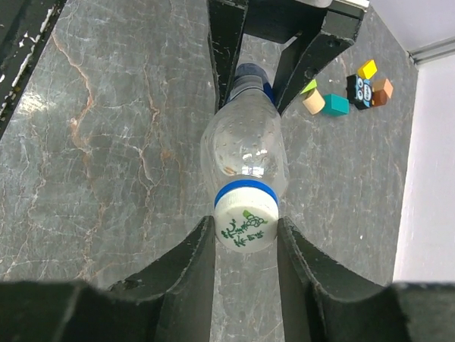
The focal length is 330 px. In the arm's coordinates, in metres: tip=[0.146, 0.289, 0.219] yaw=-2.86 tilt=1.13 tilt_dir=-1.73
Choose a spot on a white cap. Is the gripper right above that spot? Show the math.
White cap: pixel (246, 212)
Spot straight below the gripper: (246, 220)
Error right in the picture ≈ -0.002 m
Error up in the picture ≈ 0.004 m
Picture right, in the arm's axes = (cos(yaw), sin(yaw)) = (cos(-2.86), sin(-2.86)) = (-0.961, -0.278)
Picture up, in the arm's axes = (-sin(yaw), cos(yaw)) = (0.278, -0.961)
Move = error right × picture right + error up × picture up = -0.002 × (-0.961, -0.278) + 0.004 × (0.278, -0.961) = (0.003, -0.003) m
Target = tip + move = (0.146, 0.289) + (0.003, -0.003) = (0.149, 0.286) m
Distance to move = √(0.003² + (-0.003)²) = 0.004 m
Lined up (within 0.02 m)? 0.004 < 0.02, so yes
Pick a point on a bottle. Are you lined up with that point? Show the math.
Bottle: pixel (243, 159)
Spot straight below the gripper: (246, 220)
Error right in the picture ≈ 0.015 m
Error up in the picture ≈ 0.031 m
Picture right, in the arm's axes = (cos(yaw), sin(yaw)) = (cos(-2.86), sin(-2.86)) = (-0.961, -0.278)
Picture up, in the arm's axes = (-sin(yaw), cos(yaw)) = (0.278, -0.961)
Move = error right × picture right + error up × picture up = 0.015 × (-0.961, -0.278) + 0.031 × (0.278, -0.961) = (-0.006, -0.034) m
Target = tip + move = (0.146, 0.289) + (-0.006, -0.034) = (0.140, 0.255) m
Distance to move = √((-0.006)² + (-0.034)²) = 0.035 m
Lined up (within 0.02 m)? 0.035 ≥ 0.02, so no
